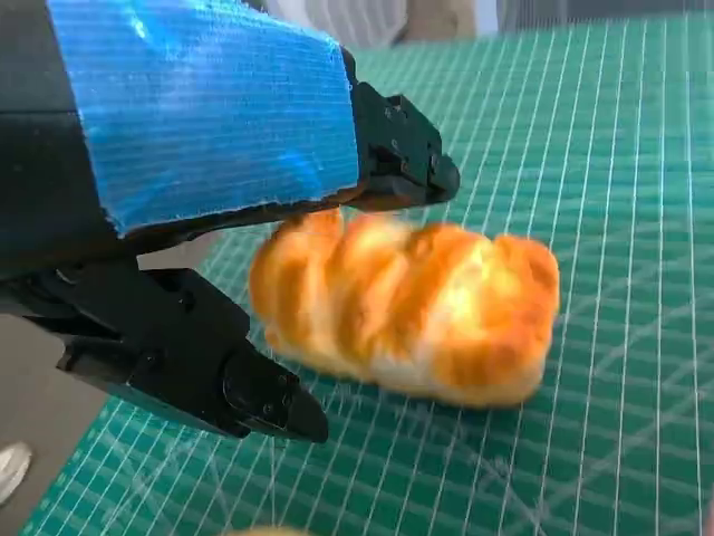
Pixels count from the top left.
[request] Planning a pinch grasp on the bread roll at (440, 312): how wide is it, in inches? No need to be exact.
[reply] roughly 2 inches
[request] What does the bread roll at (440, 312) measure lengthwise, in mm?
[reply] roughly 103 millimetres
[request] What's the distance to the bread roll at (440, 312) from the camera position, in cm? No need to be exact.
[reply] roughly 13 centimetres
